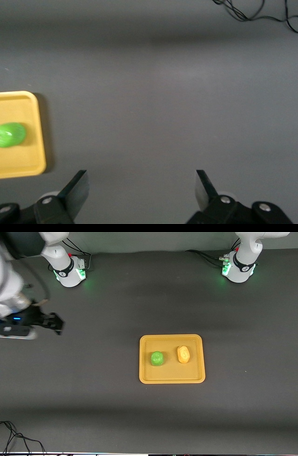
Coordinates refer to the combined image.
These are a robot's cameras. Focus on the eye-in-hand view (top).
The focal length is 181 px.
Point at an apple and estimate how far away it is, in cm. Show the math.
Location: (11, 134)
Edges: (13, 122), (13, 145)
Apparent size = 145 - 122 = 23 px
Physical size ≈ 7.2 cm
Depth = focal length * physical size / apparent size = 181 * 7.2 / 23 = 56.7 cm
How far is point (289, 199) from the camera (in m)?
0.652
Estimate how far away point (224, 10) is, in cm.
58.0
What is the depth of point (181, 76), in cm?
59.1
